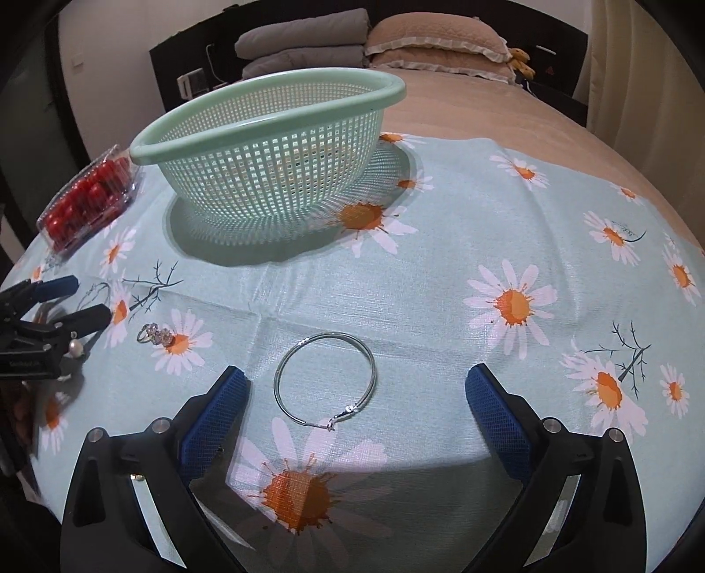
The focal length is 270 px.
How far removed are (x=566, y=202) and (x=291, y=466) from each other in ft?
0.829

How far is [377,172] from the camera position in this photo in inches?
7.69

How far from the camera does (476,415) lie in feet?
0.287

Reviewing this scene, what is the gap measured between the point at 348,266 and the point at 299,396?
0.230 feet

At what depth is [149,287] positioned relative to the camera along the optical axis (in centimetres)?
13.9

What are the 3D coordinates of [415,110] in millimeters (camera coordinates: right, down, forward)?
(89, -255, 313)

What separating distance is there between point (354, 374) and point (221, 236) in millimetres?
126

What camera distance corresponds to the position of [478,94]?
0.457 metres

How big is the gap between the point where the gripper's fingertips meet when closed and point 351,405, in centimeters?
3.5

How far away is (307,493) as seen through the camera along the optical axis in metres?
0.074

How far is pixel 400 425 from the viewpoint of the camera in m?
0.089

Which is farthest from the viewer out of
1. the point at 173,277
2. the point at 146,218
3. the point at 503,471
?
the point at 146,218

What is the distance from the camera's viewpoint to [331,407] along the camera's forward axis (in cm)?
9.5

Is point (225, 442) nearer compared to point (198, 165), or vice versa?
point (225, 442)

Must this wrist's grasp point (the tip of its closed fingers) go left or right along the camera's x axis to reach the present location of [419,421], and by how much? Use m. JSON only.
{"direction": "right", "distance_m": 0.023}

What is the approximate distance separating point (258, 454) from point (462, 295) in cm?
11.2

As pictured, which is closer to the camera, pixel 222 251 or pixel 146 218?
pixel 222 251

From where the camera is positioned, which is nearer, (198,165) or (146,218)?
(198,165)

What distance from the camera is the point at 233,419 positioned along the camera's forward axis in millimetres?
86

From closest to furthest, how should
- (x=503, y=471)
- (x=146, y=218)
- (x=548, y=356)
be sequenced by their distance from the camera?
(x=503, y=471) → (x=548, y=356) → (x=146, y=218)

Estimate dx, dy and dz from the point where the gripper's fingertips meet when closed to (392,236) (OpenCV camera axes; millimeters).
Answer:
(21, -67, 21)

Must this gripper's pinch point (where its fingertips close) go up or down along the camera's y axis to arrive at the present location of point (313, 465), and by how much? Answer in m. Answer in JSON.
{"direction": "down", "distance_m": 0.025}

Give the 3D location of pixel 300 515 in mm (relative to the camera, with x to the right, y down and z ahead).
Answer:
(-18, 77, 68)

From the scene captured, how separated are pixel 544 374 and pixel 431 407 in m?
0.055

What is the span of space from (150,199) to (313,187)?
20.3 cm

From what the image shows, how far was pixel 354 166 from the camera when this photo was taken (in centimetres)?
16.1

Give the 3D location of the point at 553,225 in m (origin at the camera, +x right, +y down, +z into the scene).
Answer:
(0.139, -0.046, 0.146)
